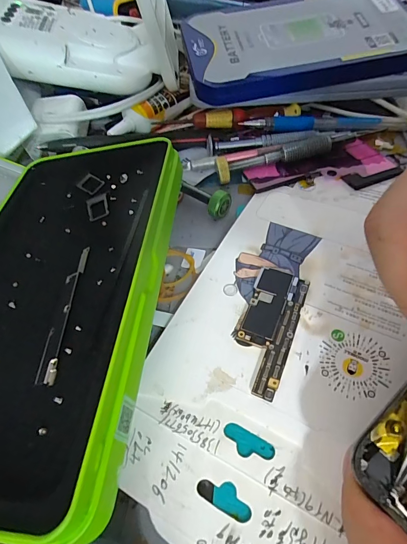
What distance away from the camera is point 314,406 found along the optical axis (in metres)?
0.14

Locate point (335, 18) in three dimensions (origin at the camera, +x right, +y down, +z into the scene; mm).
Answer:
(103, -198, 260)

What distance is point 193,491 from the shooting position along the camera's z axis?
130 mm

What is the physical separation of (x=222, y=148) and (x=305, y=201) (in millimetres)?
76

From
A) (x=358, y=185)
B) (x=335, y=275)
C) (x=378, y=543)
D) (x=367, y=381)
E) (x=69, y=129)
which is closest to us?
(x=378, y=543)

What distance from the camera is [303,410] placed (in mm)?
144

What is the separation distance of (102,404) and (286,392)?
8.1 centimetres

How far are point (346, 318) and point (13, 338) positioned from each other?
0.16 meters

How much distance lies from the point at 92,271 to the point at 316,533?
0.14 meters

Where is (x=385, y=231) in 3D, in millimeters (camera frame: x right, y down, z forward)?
(63, -14, 114)

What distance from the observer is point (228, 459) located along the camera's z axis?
136 mm

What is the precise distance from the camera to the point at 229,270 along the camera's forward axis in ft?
0.62

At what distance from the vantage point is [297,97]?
0.26 metres

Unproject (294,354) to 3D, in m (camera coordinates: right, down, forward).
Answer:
(0.043, 0.039, 0.159)

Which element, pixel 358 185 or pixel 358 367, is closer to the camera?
pixel 358 367

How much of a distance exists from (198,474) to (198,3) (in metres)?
0.37

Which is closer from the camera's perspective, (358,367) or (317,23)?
(358,367)

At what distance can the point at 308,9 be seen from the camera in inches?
10.53

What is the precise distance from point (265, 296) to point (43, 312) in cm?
10.8

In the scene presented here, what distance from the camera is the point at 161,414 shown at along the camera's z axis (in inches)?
5.86

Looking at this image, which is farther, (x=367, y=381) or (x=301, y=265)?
(x=301, y=265)

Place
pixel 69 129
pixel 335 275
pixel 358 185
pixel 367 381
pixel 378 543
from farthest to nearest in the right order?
pixel 69 129 > pixel 358 185 > pixel 335 275 > pixel 367 381 > pixel 378 543

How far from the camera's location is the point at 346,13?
259 millimetres
